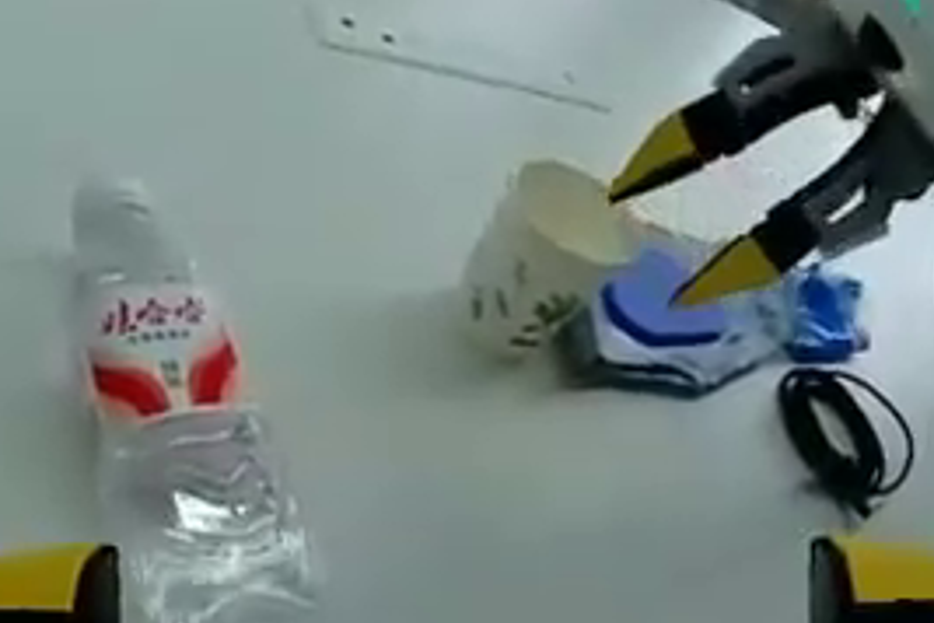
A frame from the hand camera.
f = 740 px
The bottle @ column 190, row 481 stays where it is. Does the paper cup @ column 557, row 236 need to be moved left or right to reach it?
left
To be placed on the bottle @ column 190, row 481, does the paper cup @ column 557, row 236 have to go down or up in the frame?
down
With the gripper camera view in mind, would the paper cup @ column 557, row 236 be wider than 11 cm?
nope
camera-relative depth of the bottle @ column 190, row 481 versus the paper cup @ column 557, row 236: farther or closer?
closer
